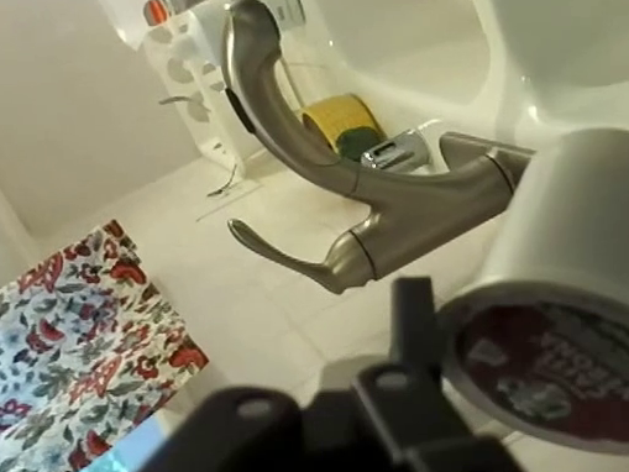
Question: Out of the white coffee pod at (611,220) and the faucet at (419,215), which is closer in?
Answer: white coffee pod

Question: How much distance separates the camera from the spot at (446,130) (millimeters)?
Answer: 890

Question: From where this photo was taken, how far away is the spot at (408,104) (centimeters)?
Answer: 95.7

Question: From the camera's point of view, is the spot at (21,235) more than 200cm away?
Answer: no

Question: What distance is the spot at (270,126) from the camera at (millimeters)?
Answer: 678

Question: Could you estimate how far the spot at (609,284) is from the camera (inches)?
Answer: 5.4

